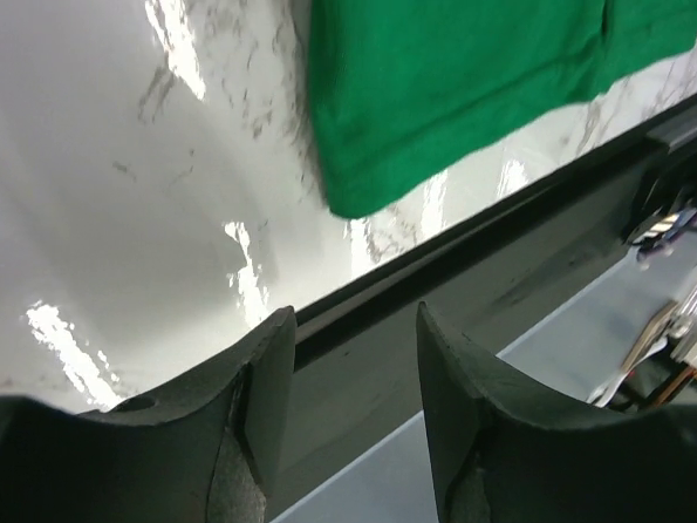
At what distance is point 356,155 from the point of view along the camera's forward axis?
0.466 ft

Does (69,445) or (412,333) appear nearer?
(69,445)

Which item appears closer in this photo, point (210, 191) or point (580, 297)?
point (210, 191)

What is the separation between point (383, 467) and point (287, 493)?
0.316 feet

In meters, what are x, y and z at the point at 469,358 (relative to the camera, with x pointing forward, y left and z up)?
(0.100, -0.026, -0.021)

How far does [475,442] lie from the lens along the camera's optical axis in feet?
0.248

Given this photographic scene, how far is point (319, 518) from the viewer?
12.22 inches

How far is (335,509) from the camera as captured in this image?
318 mm

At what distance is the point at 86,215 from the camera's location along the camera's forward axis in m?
0.112

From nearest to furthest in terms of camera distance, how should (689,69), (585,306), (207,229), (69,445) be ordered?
(69,445)
(207,229)
(689,69)
(585,306)

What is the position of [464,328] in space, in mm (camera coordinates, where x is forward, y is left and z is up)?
(280, -71, -41)

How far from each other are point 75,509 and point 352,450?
0.255 m

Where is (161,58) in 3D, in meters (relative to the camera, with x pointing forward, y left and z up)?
(0.102, 0.042, 0.045)

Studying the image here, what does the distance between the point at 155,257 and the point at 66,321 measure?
0.093 ft

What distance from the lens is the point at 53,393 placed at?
0.134m

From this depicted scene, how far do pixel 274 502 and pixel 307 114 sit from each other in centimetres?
21.4

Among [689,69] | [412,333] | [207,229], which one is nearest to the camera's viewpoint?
[207,229]

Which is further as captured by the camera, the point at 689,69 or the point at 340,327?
the point at 689,69

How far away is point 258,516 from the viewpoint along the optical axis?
0.322 ft

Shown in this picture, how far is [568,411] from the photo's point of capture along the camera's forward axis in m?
0.069

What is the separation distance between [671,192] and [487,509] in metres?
0.380

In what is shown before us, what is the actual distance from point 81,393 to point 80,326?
27 millimetres

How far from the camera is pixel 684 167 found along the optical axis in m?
0.344
